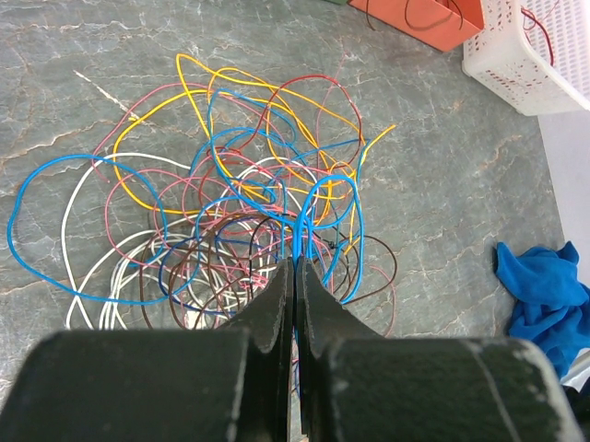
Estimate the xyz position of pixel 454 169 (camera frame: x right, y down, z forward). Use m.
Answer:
(0.215, -0.073, 0.501)

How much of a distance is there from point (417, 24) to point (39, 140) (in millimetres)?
452

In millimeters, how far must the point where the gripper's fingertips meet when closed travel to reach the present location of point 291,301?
49

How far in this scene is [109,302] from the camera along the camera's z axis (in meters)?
0.246

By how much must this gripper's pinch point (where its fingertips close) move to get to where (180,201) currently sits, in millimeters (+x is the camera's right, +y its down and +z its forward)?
(-93, -35, 136)

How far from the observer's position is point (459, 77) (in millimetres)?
548

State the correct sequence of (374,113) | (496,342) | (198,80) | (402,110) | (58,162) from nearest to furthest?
(496,342)
(58,162)
(198,80)
(374,113)
(402,110)

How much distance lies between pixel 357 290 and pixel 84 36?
0.321 metres

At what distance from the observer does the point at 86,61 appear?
267mm

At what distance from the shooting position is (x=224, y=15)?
13.35 inches

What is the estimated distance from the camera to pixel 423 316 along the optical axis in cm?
41.8

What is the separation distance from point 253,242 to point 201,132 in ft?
0.342

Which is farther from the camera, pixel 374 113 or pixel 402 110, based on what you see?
pixel 402 110

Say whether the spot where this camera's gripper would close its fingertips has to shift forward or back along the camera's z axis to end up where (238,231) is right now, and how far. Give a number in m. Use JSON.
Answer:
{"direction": "forward", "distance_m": 0.156}

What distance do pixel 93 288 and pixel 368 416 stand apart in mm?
262

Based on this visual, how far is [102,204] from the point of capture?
0.257 meters

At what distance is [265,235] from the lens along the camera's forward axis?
31.8cm

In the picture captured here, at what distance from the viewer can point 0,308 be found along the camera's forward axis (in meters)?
0.218

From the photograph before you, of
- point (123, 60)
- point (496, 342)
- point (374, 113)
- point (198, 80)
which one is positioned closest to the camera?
point (496, 342)

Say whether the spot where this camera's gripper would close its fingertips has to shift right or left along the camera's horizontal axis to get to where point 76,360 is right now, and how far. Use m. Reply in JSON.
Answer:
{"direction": "left", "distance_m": 0.018}

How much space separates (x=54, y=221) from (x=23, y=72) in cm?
10.5

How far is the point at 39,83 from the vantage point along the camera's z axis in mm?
248

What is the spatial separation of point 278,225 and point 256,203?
0.028 metres

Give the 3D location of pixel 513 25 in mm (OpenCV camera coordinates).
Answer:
(272, -252, 456)

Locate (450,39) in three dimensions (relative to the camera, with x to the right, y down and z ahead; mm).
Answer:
(210, -257, 500)

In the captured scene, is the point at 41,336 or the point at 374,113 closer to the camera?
the point at 41,336

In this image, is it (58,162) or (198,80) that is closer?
(58,162)
